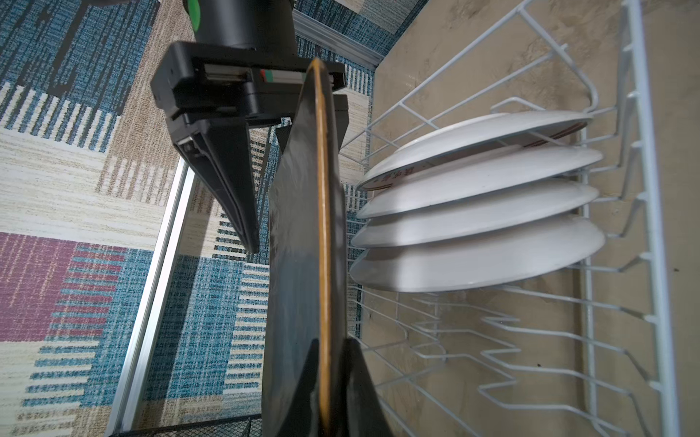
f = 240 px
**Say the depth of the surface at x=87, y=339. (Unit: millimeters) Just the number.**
366

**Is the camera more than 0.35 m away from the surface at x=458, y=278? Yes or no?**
no

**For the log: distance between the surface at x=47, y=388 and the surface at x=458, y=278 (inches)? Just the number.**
21.5

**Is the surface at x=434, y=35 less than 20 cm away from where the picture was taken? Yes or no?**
no

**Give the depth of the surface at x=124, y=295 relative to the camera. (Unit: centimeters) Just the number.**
39.6

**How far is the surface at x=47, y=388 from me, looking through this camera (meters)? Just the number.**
0.339

